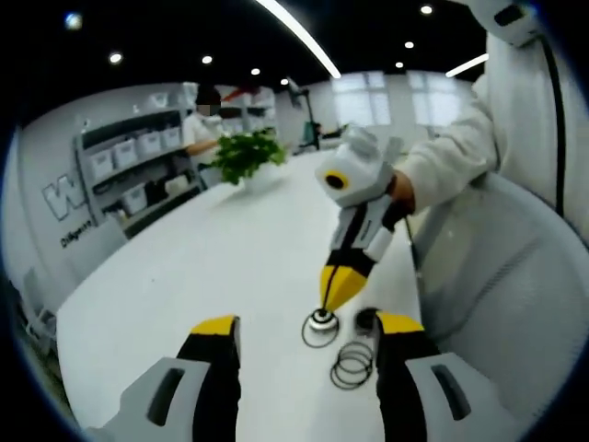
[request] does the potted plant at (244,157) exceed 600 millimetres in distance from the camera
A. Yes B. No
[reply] A.
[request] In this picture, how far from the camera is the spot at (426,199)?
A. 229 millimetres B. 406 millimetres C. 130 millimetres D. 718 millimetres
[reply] A.
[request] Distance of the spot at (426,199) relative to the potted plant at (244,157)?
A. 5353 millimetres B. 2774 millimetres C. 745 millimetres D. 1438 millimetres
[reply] C.
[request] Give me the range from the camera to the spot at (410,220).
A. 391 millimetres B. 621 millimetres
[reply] A.
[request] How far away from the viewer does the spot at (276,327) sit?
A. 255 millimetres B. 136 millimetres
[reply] A.
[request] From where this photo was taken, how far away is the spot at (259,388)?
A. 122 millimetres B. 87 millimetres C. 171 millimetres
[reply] C.
